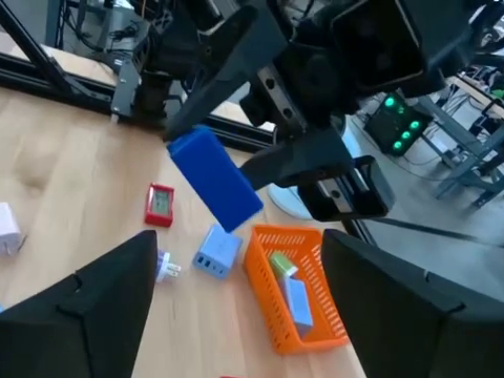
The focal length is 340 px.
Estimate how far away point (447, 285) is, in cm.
6.8
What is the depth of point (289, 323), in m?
0.336
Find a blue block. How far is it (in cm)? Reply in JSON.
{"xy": [218, 183], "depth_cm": 11.5}
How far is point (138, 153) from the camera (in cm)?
53.6
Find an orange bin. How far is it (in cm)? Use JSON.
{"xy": [295, 242], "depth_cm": 46.7}
